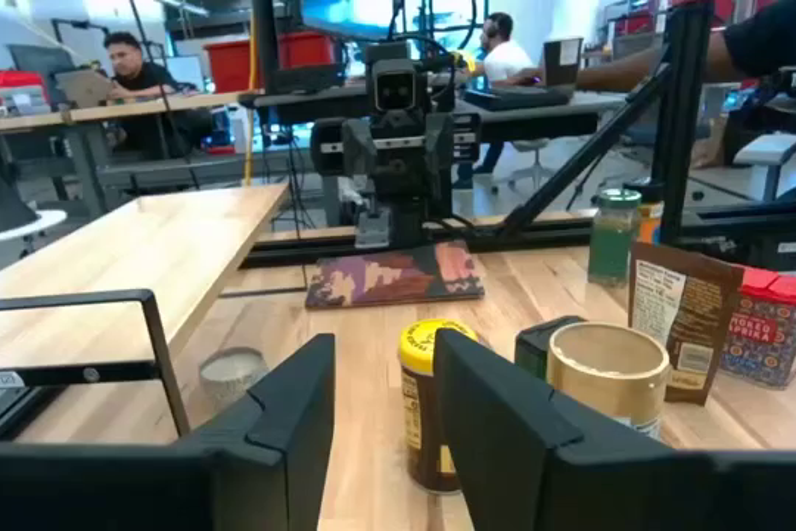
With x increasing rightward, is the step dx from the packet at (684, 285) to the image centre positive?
No.
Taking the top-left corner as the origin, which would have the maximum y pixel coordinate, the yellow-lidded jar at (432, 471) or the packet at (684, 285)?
The yellow-lidded jar.
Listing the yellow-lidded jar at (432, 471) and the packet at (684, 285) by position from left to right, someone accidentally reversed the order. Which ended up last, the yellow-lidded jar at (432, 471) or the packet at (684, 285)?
The yellow-lidded jar.
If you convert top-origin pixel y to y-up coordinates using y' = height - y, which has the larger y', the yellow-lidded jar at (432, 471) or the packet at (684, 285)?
The packet.
